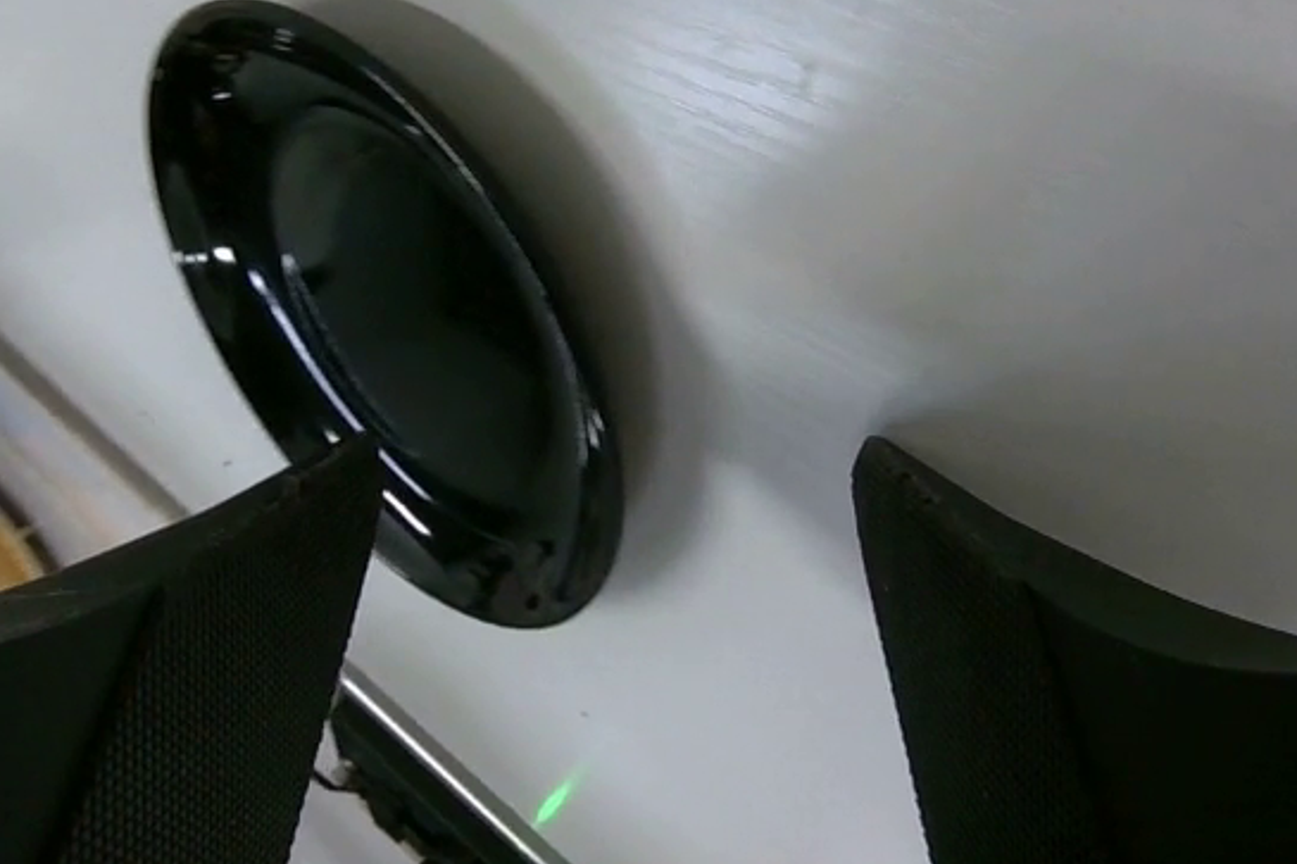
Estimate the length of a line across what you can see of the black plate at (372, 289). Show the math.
Physical size ≈ 14.3 cm
Edges: (209, 4), (561, 620)
Apparent size = √((561 − 209)² + (620 − 4)²) = 709 px
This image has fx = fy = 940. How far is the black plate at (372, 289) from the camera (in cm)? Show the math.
Depth = focal length × physical size ÷ apparent size = 940 × 14.3 ÷ 709 = 19.0 cm
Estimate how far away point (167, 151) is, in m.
0.21
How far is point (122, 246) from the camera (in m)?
0.31
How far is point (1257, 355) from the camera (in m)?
0.10
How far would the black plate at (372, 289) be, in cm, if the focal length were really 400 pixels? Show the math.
Depth = focal length × physical size ÷ apparent size = 400 × 14.3 ÷ 709 = 8.1 cm
